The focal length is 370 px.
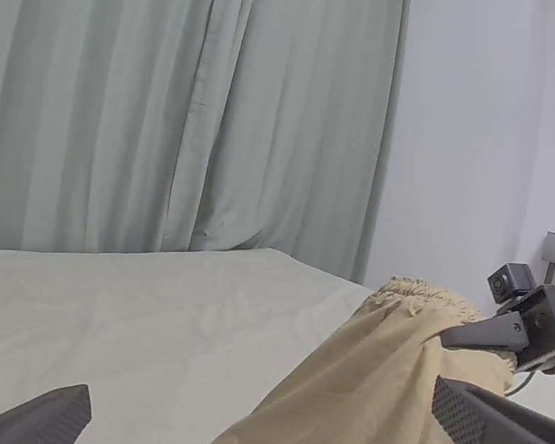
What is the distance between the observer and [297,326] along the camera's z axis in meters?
0.889

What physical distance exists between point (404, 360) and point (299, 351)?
53.5cm

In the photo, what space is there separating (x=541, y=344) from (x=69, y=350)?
2.118ft

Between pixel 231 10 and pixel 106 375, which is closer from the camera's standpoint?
pixel 106 375

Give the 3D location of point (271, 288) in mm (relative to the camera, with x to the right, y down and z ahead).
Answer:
(-18, 209, 1156)

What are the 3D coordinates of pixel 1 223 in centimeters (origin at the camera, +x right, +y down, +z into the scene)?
(-81.4, 1.0, 92.1)

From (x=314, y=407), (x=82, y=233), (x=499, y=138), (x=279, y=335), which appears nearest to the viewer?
(x=314, y=407)

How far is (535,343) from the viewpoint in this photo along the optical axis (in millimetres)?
245

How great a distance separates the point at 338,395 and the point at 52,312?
63.5 centimetres

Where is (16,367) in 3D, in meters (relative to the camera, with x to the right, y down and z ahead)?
(-0.389, 0.224, 0.460)

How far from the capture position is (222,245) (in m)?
1.509

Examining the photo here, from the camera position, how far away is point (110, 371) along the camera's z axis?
20.98 inches

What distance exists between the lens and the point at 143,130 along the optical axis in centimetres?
118.7

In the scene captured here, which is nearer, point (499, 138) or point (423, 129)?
point (499, 138)

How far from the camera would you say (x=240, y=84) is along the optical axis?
1404 mm

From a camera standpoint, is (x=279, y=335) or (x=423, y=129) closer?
(x=279, y=335)

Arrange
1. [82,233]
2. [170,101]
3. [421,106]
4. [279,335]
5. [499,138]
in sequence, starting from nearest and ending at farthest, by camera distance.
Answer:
[279,335], [82,233], [170,101], [499,138], [421,106]

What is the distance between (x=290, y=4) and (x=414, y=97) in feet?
3.371

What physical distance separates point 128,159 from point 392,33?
5.750 feet

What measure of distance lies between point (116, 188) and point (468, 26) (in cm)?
209.1

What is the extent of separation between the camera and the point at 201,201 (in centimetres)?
147.9

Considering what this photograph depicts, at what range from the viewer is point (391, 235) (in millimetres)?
2191

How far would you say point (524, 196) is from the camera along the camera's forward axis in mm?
2081
